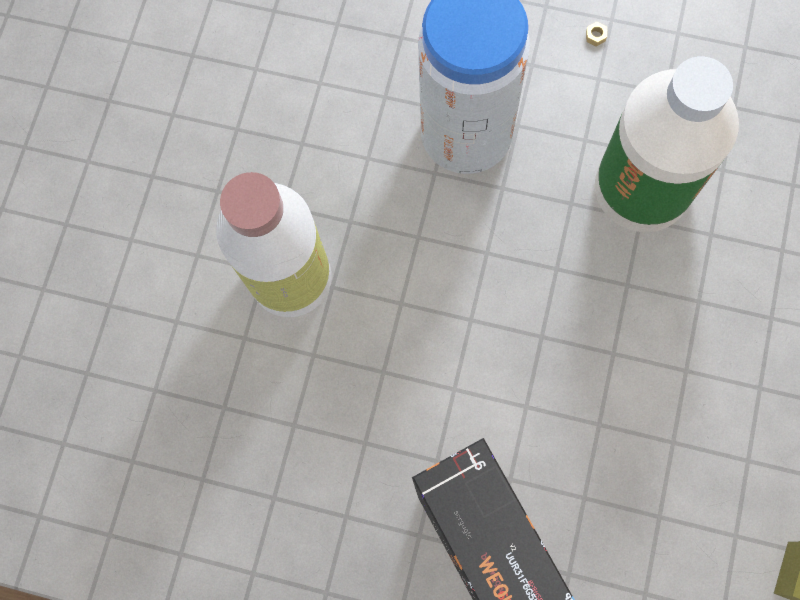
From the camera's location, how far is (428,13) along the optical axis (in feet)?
1.663

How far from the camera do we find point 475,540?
0.401 meters

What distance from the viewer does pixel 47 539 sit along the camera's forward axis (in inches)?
22.96

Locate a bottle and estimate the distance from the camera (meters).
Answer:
(273, 245), 0.502 meters

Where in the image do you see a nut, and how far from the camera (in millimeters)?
(599, 29), 651 millimeters

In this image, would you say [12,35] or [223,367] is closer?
[223,367]

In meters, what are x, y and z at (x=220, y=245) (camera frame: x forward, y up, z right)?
(0.520, 0.029, -0.096)

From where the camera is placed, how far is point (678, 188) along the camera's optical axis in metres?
0.543

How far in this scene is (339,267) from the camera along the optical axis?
61.9cm

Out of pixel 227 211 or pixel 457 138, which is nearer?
pixel 227 211

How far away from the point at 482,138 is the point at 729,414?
225 mm

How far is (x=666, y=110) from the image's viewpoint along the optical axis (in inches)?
19.84

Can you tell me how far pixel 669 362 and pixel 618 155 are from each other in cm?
13.5

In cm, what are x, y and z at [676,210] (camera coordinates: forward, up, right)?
(58.4, 5.4, 16.7)

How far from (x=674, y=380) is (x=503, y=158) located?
0.586ft

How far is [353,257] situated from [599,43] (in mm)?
220

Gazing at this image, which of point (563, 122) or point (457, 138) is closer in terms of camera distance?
point (457, 138)

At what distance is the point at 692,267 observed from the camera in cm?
61.1

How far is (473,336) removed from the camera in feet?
1.986
